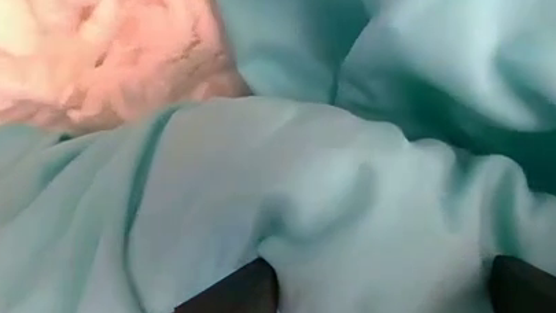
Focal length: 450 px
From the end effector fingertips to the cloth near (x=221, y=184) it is 4 cm.
